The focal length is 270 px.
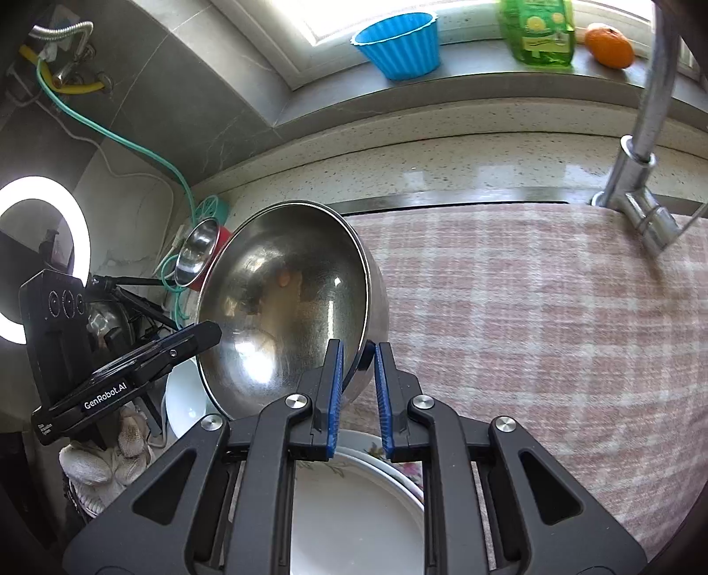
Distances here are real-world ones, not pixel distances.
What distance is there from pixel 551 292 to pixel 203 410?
0.408 meters

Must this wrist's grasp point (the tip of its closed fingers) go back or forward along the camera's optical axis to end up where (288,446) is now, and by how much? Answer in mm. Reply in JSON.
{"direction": "back", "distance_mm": 66}

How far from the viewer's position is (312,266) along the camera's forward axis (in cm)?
17.6

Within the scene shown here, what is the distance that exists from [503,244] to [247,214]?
0.419m

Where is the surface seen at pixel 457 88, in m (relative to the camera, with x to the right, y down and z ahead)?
(0.122, -0.229, 0.250)

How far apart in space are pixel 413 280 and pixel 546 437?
0.180 m

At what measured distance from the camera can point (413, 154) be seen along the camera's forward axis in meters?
0.333

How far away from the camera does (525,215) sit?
209mm

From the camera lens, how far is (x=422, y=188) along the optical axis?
0.308 meters

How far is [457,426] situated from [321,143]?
40.5 centimetres

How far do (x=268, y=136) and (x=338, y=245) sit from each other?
0.337 metres

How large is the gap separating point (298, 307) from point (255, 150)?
1.228 ft

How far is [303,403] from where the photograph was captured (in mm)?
77

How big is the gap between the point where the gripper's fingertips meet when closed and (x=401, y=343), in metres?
0.105

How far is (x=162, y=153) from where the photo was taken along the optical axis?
1.412 feet

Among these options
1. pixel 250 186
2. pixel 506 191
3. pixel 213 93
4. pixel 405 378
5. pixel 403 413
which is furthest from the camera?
pixel 250 186

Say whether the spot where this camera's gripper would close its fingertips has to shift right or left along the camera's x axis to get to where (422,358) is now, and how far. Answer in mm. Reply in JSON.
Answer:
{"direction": "right", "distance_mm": 54}

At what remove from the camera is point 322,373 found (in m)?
0.096

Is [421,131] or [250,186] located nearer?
[421,131]

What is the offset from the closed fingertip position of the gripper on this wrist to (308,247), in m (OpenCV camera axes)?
(-0.032, -0.058, 0.046)

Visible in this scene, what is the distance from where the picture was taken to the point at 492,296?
203mm

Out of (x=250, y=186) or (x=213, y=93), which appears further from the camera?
(x=250, y=186)

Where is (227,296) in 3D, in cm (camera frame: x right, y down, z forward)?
(-9.9, 1.3, 19.5)

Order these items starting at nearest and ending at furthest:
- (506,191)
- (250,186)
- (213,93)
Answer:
(506,191), (213,93), (250,186)

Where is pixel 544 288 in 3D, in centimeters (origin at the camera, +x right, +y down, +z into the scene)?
(15.2, 0.7, 18.2)

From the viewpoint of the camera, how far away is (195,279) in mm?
309
